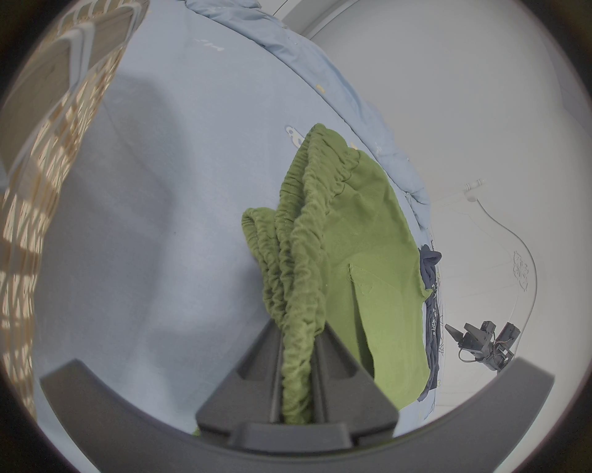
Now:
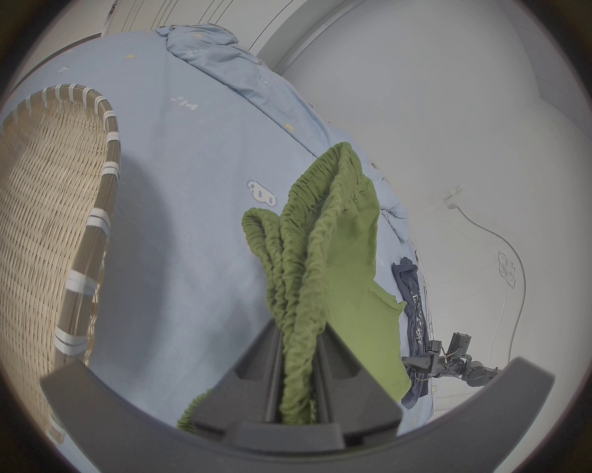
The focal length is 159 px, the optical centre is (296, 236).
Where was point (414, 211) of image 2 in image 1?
[432, 199]
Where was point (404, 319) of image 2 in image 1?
[425, 308]
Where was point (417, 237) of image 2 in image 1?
[434, 227]
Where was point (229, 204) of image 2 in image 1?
[266, 143]
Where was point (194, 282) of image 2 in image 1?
[215, 238]
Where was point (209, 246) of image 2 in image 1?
[241, 188]
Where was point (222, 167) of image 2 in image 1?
[255, 105]
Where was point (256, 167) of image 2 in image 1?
[293, 115]
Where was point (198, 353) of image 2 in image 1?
[218, 353]
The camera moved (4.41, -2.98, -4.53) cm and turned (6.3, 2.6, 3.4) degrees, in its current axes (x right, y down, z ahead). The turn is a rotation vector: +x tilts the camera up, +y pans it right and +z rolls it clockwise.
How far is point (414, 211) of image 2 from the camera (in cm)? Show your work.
Same point in image 1: (432, 199)
Lens distortion: too large to triangulate
Estimated depth ≈ 113.3 cm
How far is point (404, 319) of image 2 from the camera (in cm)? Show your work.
Same point in image 1: (425, 308)
Lens distortion: too large to triangulate
Estimated depth ≈ 44.2 cm
